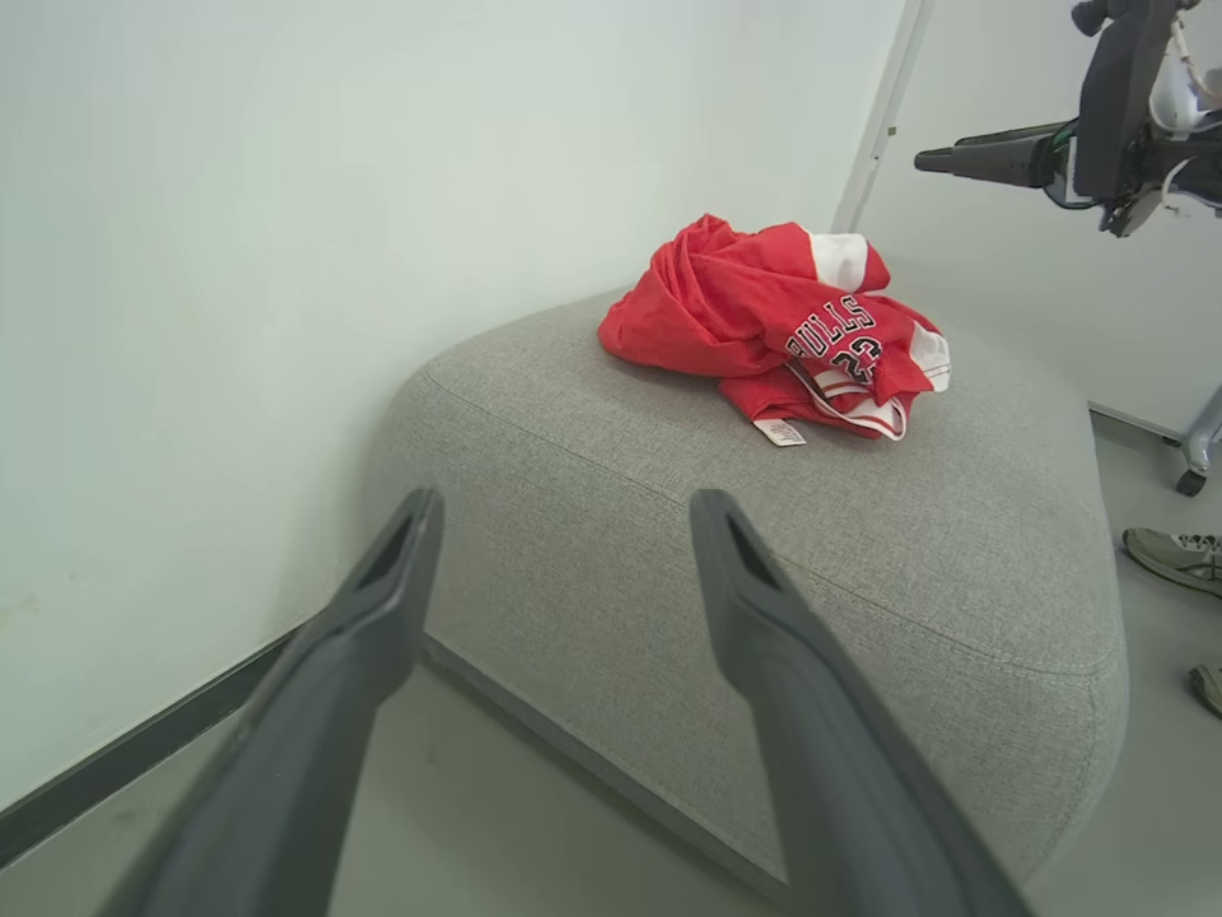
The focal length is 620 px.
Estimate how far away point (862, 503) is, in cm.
39.7
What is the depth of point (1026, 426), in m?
0.513
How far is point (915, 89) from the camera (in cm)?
130.7
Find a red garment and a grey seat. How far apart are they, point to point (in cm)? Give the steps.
Red garment: at (752, 307), depth ≈ 41.0 cm
Grey seat: at (934, 533), depth ≈ 38.1 cm
Offset in the image plane ≈ 18.3 cm
Depth offset = 41.0 − 38.1 = 2.9 cm
Distance = √(offset in the image plane² + depth offset²) = √(18.3² + 2.9²) = 18.5 cm
